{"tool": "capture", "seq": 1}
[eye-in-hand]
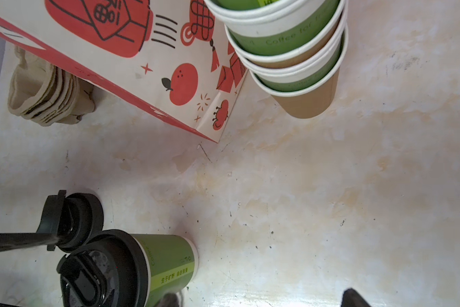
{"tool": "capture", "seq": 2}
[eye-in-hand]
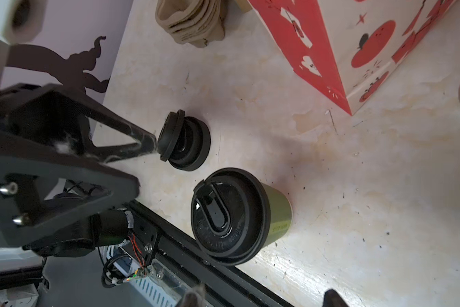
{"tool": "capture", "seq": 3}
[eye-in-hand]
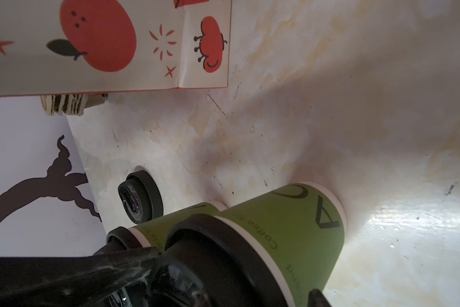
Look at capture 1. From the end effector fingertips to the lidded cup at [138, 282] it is 15.7 cm.
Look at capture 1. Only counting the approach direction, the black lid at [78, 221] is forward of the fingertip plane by 22.2 cm.
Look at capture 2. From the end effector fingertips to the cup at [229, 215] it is 11.8 cm.
